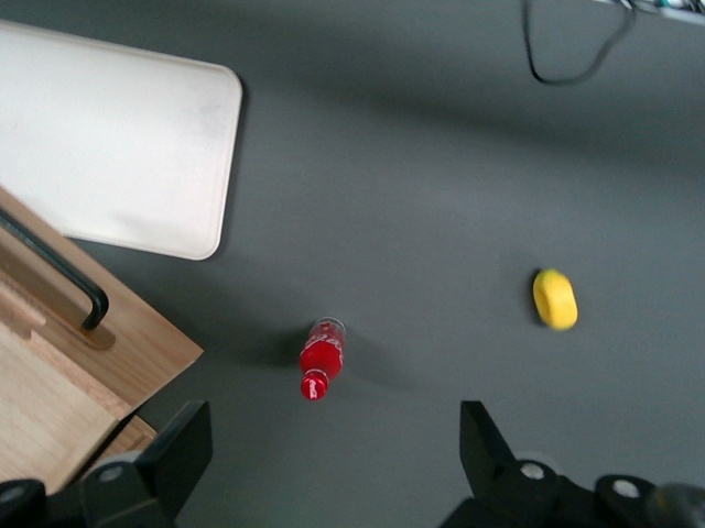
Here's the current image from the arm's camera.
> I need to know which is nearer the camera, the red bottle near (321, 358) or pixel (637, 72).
The red bottle near (321, 358)
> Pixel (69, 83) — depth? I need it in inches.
22.8 inches
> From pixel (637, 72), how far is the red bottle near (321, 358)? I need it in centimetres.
57.0 centimetres
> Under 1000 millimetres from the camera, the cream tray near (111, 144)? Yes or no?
Yes
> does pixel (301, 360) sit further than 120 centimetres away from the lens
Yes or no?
No
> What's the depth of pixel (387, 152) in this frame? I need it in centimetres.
59.2 centimetres
